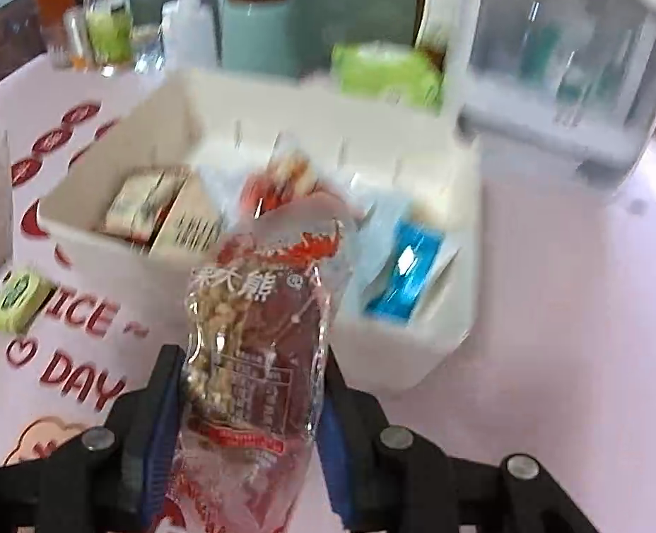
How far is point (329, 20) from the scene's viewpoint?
57.2 centimetres

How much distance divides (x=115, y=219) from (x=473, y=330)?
0.309 m

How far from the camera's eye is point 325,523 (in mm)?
237

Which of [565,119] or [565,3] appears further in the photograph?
[565,119]

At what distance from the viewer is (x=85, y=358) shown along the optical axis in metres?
0.286

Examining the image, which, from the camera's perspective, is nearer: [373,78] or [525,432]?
[525,432]

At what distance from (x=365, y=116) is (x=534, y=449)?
324 mm

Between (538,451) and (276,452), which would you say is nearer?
(276,452)

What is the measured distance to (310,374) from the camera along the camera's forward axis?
0.331 feet

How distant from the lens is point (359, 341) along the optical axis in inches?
9.80

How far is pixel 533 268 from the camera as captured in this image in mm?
383

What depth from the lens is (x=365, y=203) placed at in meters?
0.335

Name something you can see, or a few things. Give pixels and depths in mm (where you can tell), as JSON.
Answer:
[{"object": "white rectangular plastic bin", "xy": [413, 358], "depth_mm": 250}, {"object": "clear crinkly nut bag", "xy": [258, 337]}, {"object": "pink printed tabletop", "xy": [562, 295], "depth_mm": 366}]

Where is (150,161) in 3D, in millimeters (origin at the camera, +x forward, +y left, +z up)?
(392, 174, 104)

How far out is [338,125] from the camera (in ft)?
1.349

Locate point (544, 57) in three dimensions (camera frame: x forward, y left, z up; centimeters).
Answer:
(36.3, -23.0, 20.2)

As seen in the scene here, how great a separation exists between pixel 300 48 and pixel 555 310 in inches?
17.93

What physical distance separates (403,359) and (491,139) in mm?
302
